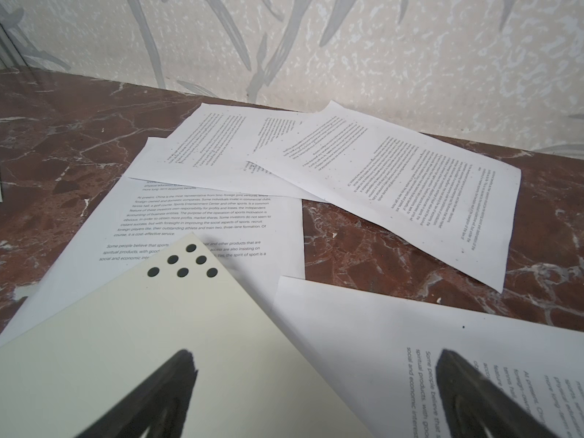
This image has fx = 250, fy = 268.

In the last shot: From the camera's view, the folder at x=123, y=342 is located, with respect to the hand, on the left.
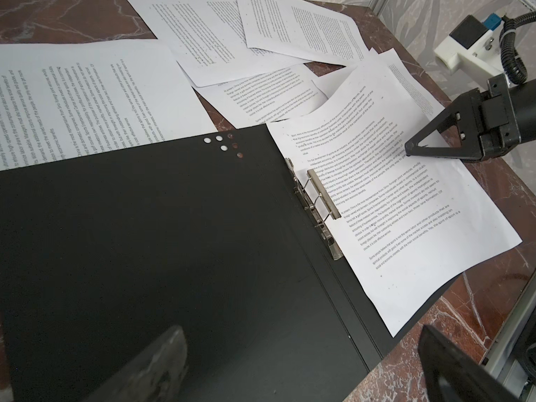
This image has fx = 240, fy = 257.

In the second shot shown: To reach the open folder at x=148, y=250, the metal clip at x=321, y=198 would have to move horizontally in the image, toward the left.
